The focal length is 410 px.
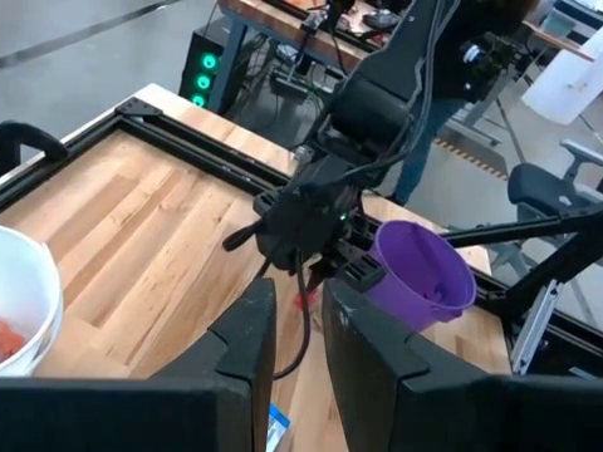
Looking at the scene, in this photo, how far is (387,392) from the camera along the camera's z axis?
0.06m

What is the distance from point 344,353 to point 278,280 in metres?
0.49

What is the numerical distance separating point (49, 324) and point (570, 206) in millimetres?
2343

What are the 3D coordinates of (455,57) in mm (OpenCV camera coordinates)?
(555, -615, 1531)

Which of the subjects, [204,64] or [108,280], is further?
[204,64]

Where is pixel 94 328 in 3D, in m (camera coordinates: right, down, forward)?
(-0.221, 0.109, 0.413)

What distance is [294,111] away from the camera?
279.3 cm

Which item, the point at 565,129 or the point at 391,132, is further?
the point at 565,129

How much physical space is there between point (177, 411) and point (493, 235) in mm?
668

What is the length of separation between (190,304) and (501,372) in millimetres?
472

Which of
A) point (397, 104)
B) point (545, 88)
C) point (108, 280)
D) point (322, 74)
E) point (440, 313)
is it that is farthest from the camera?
point (545, 88)

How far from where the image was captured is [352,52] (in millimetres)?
1537

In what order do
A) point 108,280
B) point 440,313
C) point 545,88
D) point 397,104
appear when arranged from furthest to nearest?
point 545,88 > point 440,313 > point 108,280 > point 397,104

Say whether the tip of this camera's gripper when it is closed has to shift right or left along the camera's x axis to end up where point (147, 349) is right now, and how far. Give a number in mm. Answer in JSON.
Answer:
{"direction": "left", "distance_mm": 166}

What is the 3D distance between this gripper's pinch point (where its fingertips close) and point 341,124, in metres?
0.30

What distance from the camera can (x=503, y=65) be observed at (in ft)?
5.07

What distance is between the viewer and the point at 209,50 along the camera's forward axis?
6.649 ft

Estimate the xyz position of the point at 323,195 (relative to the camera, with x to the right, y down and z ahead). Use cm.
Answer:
(1.7, -2.6, 34.5)

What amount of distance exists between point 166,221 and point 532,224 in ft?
1.73

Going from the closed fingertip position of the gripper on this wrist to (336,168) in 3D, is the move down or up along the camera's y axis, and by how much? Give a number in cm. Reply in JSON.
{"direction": "up", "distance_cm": 7.0}

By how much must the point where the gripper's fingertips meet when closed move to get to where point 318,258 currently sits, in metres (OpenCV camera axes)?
(0.018, 0.017, 0.368)

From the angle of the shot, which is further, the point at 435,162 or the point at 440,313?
the point at 435,162

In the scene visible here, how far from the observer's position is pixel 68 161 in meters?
0.56

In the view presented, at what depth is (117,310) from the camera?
0.44 metres

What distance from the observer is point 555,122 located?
4.96 meters

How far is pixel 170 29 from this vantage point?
126.69 inches

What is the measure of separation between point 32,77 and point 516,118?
4.70m
